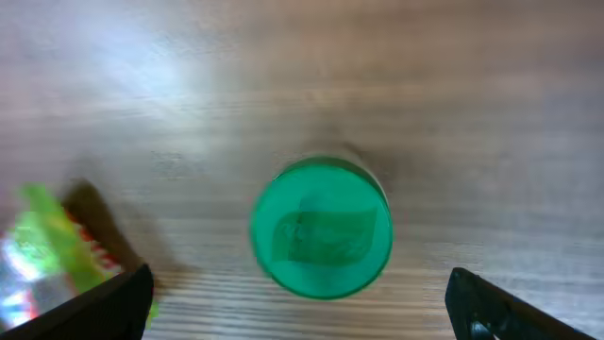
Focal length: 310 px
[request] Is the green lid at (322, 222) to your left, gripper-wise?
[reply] no
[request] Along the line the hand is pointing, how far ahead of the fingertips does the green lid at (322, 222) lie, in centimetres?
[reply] 4.0 cm
